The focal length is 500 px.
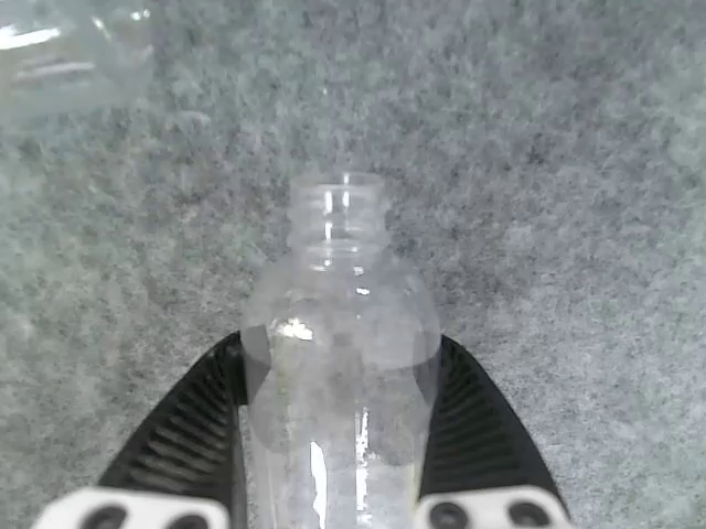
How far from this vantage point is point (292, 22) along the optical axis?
0.11 metres

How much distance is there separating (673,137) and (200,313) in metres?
0.13

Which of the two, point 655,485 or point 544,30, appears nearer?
point 544,30

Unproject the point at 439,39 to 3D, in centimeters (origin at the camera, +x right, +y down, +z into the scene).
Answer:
(1.8, -5.3, 11.6)

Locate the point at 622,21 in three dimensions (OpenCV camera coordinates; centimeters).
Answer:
(6.2, -5.8, 11.9)

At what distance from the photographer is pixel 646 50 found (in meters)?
0.12

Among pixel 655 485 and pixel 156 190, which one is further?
pixel 655 485

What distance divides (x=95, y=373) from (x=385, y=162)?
96 millimetres

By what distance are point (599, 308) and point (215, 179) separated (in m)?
0.11

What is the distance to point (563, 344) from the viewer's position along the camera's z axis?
0.15 m

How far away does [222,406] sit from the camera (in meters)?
0.10

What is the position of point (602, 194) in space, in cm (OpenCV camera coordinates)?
(6.4, -1.9, 13.4)

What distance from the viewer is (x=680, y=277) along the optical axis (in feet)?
0.47

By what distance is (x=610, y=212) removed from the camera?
0.14 m

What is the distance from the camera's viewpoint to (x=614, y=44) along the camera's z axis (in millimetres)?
121

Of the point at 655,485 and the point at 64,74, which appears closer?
the point at 64,74

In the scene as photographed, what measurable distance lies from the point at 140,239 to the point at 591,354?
0.13 meters

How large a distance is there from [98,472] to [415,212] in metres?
0.12

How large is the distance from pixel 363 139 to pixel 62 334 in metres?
0.09

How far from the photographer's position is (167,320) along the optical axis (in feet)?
0.44

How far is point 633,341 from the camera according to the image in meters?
0.15
